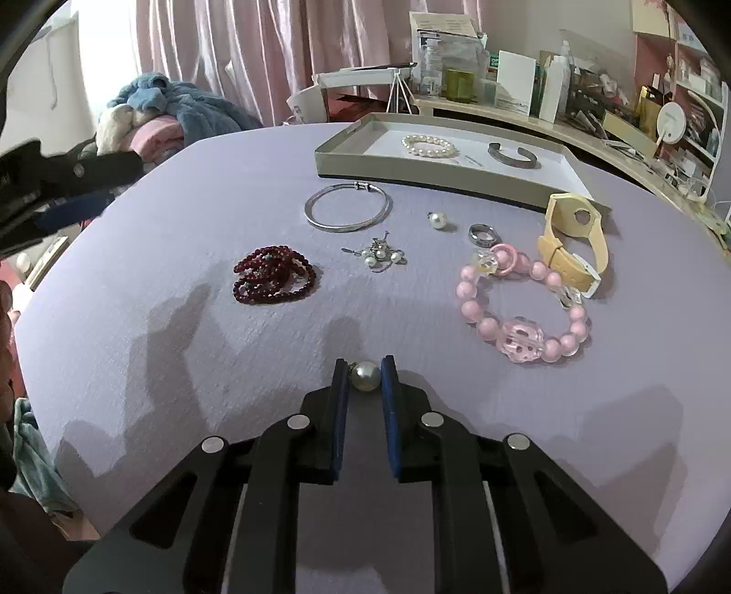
Between the spot at pixel (319, 315) and the spot at pixel (488, 166), the more distant from the lens is the spot at pixel (488, 166).
Between the spot at pixel (301, 426) and the spot at pixel (425, 226), the one lying at greater depth is the spot at pixel (425, 226).
The straight-line distance between the spot at pixel (319, 315) and the spot at pixel (129, 357) is 13.9 centimeters.
The spot at pixel (473, 315) lies at roughly 14.0 centimeters from the camera.
